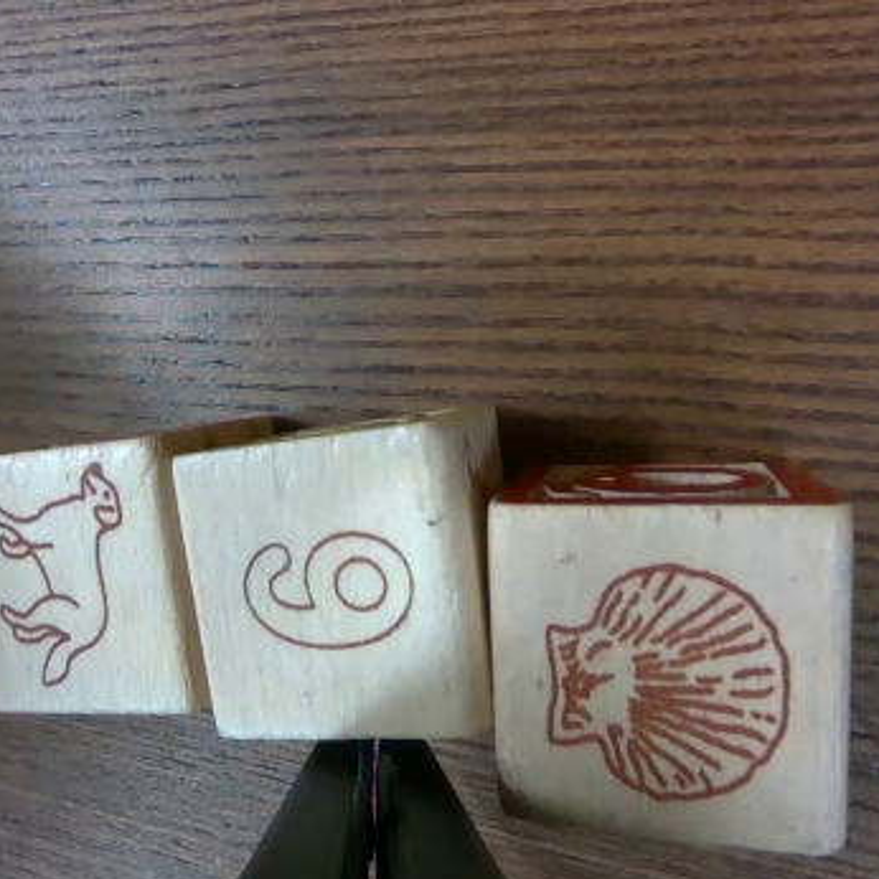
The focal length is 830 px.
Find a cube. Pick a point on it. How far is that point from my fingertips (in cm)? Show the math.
Where the fingertips would meet: pixel (371, 758), depth ≈ 9.5 cm
Cube: pixel (666, 567), depth ≈ 6.8 cm
Ahead = object depth − fingertip depth = 6.8 − 9.5 = -2.7 cm
Right of the fingertips ≈ 2.5 cm
Down from the fingertips ≈ -2.6 cm
Distance = √(ahead² + right² + down²) = √((-2.7)² + 2.5² + (-2.6)²) = 4.5 cm
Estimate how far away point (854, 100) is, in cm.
8.6
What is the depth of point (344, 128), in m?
0.104
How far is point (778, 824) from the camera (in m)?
0.068
